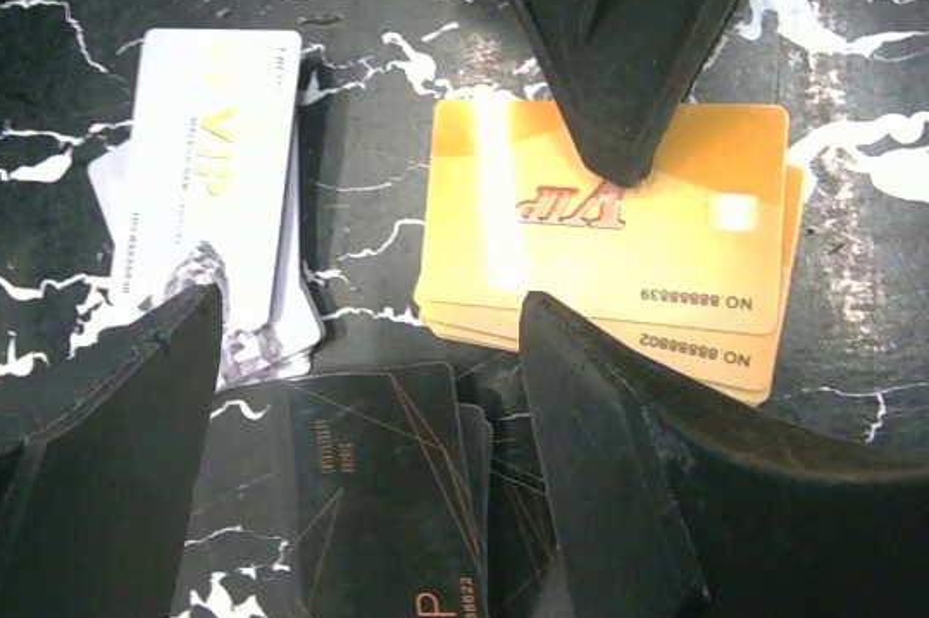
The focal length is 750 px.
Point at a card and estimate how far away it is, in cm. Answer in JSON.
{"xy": [657, 253], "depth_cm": 18.0}
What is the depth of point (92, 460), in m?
0.084
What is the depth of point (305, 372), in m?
0.226
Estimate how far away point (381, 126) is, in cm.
22.5
